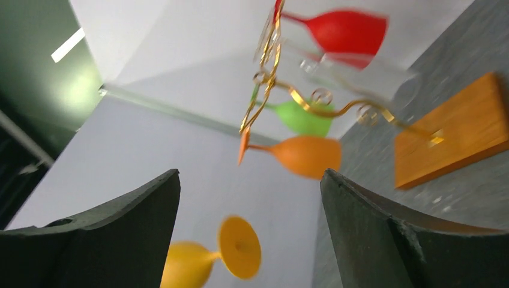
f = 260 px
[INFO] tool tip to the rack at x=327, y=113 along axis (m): 0.22
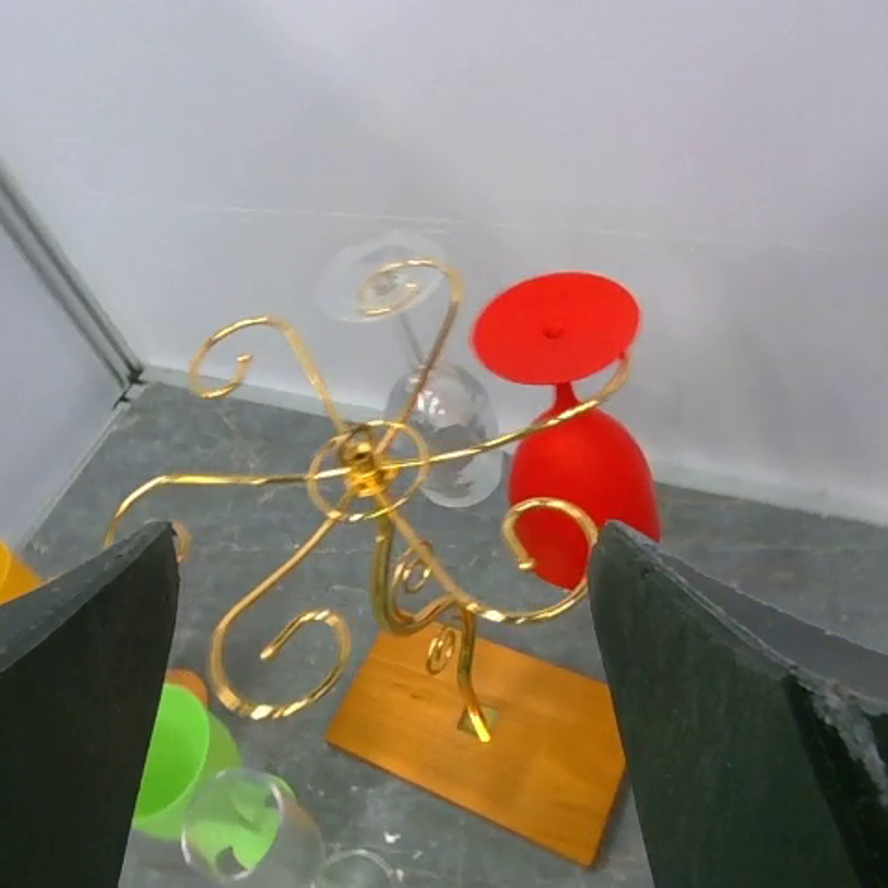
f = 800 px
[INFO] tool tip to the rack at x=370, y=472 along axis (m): 0.14
